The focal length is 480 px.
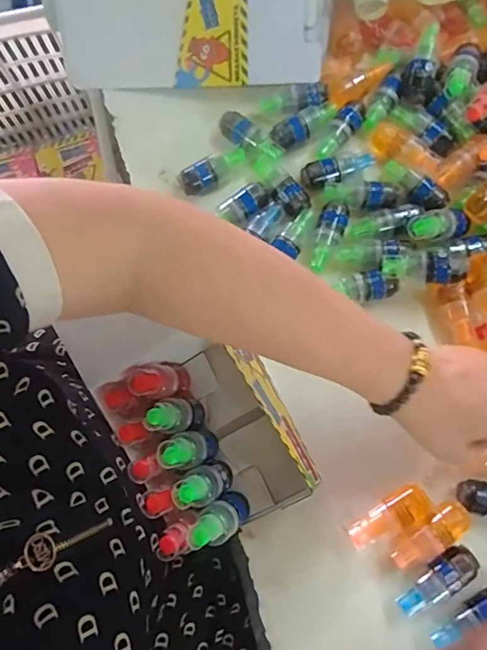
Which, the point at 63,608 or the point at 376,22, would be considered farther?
the point at 376,22

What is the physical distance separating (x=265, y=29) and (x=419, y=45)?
178 millimetres

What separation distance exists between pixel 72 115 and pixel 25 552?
0.768 m

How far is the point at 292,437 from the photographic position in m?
0.416

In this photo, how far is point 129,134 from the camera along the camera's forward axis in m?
0.557

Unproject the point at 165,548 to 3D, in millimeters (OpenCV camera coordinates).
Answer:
(-63, 180, 383)

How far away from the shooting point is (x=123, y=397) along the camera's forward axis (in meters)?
0.422

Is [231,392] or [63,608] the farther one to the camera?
[231,392]

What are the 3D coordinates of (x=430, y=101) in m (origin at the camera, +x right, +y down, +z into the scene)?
(0.203, -0.243, 0.518)

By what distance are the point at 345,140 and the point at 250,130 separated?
0.344 ft

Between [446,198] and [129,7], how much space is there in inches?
15.69

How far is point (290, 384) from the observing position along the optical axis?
470mm

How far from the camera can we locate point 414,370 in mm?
326

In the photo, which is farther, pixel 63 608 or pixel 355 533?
pixel 355 533

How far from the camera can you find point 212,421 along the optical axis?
45.7 cm

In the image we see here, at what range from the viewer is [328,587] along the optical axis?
439 mm

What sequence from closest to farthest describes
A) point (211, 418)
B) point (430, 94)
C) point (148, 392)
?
point (148, 392) < point (211, 418) < point (430, 94)

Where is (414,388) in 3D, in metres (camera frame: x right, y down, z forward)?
(0.117, 0.043, 0.325)

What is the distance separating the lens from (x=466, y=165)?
1.651ft

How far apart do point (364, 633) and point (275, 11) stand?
65.6 centimetres

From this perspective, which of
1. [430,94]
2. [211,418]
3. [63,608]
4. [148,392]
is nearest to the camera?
[63,608]

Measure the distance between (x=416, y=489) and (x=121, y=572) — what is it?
27.3 cm

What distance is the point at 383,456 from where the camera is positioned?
0.461 m
